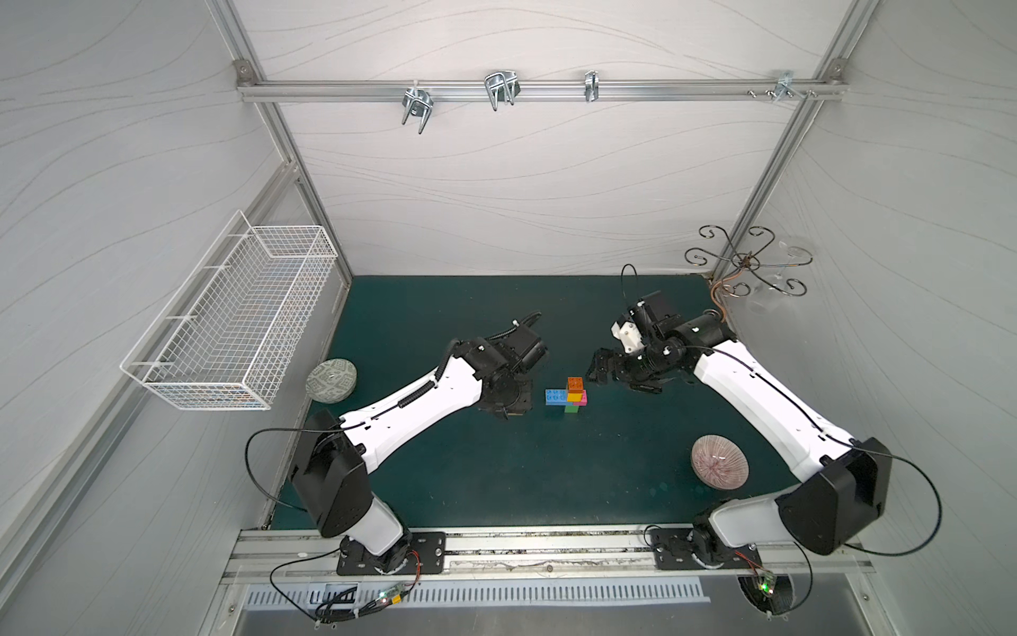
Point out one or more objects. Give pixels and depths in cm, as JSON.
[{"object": "blue lego brick", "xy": [551, 397], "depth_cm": 90.7}, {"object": "copper curled hook stand", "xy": [753, 258], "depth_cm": 83.0}, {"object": "pink patterned round bowl", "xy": [717, 461], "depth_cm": 85.0}]
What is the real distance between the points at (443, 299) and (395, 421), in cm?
74.1
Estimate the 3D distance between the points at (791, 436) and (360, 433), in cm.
49.8
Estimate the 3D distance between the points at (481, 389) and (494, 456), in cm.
39.5
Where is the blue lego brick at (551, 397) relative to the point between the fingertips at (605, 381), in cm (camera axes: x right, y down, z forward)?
-10.2, 5.7, 11.1
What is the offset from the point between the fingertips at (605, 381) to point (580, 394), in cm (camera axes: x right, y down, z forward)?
-3.9, 4.2, 7.5
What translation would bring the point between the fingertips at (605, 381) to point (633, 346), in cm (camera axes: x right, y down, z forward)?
3.7, -7.7, -7.0
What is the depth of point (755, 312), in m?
0.93
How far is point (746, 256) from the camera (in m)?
0.81
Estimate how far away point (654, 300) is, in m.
0.63
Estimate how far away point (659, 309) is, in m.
0.62
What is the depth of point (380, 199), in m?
1.06
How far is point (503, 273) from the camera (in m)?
1.27
